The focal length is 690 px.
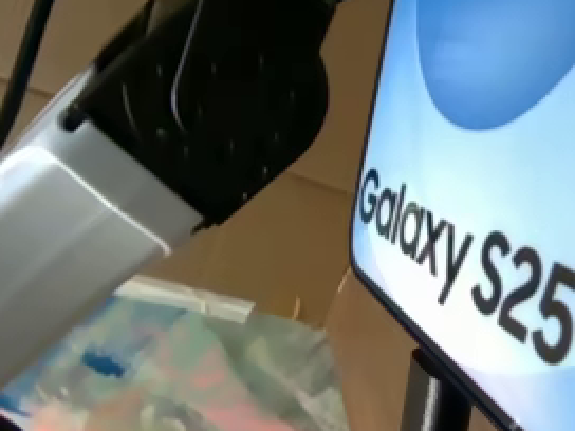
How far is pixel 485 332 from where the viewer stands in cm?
8.3

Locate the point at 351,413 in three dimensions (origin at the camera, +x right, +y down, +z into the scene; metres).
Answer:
(0.080, 0.242, 0.823)

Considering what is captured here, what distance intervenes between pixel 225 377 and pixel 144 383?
0.396ft

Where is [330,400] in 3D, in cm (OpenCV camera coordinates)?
(7.4, 30.6, 112.2)

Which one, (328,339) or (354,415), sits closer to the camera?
(354,415)

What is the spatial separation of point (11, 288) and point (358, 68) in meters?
0.675

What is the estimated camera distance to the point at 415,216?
102 millimetres

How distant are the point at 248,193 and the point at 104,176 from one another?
0.044m

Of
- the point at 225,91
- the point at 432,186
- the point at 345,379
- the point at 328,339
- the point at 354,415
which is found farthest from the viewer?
the point at 328,339

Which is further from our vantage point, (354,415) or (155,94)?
(354,415)

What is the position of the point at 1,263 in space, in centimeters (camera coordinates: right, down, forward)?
(-9.0, 1.6, 23.8)

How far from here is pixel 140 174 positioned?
22.6 cm

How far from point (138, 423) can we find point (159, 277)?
285mm

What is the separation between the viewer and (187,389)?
1097mm

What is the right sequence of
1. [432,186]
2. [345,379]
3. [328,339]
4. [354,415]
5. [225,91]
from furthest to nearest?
1. [328,339]
2. [345,379]
3. [354,415]
4. [225,91]
5. [432,186]

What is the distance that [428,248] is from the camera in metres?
0.098

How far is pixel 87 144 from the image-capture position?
222 millimetres

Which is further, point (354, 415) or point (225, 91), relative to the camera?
point (354, 415)

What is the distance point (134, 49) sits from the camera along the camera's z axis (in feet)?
0.707

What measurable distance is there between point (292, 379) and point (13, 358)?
87.0cm

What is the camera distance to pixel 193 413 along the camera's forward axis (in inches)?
44.04

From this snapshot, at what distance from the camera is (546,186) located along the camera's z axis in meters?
0.077

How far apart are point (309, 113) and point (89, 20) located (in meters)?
0.670
